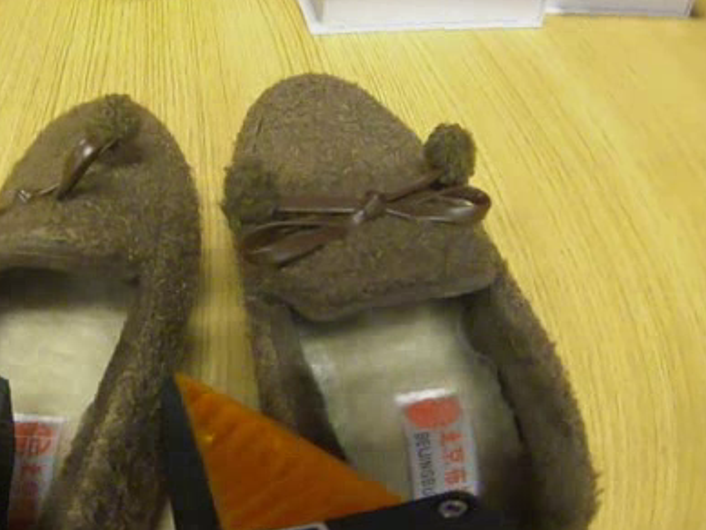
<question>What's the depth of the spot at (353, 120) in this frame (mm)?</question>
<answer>195mm</answer>
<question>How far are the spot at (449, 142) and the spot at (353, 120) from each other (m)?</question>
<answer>0.039m</answer>
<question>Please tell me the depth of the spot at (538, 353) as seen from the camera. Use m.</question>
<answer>0.159m</answer>
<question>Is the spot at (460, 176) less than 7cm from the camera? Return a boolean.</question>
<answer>false</answer>
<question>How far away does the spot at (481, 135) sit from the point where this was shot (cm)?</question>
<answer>29.5cm</answer>
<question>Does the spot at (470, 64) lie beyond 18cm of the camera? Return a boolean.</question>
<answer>true</answer>
